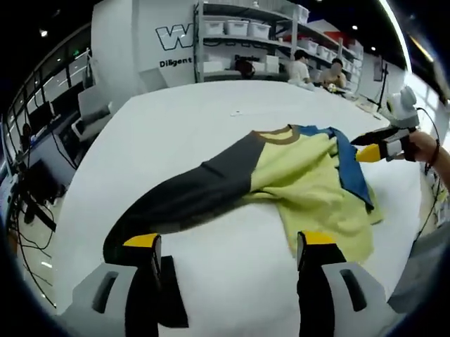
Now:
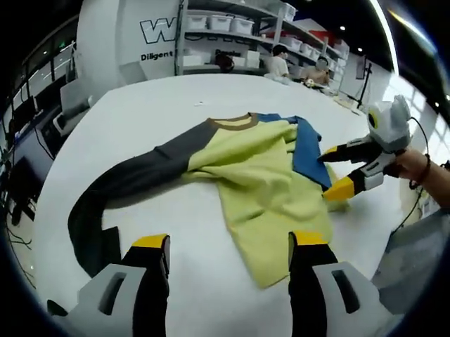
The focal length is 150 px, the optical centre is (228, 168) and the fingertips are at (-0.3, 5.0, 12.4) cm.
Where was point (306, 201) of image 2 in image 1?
[354, 217]
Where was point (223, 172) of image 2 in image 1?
[285, 193]
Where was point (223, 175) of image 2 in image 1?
[285, 196]
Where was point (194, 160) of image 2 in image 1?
[256, 180]
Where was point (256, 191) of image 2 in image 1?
[316, 211]
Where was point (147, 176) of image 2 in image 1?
[206, 198]
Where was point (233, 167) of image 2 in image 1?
[295, 188]
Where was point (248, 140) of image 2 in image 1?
[300, 157]
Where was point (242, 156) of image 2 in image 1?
[297, 174]
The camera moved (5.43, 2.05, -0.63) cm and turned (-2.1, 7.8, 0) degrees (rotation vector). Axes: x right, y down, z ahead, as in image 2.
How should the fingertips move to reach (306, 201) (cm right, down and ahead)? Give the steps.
Same point in image 1: (354, 217)
Lens distortion: too large to triangulate
Depth: about 19.1 cm
Right of the camera: about 11.4 cm
Down from the camera: about 4.8 cm
From the fingertips = (right, down, depth) - fingertips = (11.4, 4.8, 19.1) - (-0.3, 5.0, 12.4) = (11.7, -0.2, 6.7) cm
Would closing now pinch that exact spot? no
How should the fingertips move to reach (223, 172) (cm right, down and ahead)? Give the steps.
Same point in image 1: (285, 193)
Lens distortion: too large to triangulate
Depth: about 19.3 cm
Right of the camera = (x - centre x) * depth / focal length = (223 - 228) * 19.3 / 150 = -0.6 cm
Down from the camera = (y - centre y) * depth / focal length = (172 - 168) * 19.3 / 150 = 0.5 cm
From the fingertips = (right, down, depth) - fingertips = (-0.6, 0.5, 19.3) - (-0.3, 5.0, 12.4) = (-0.3, -4.5, 6.9) cm
Would closing now pinch that exact spot? no
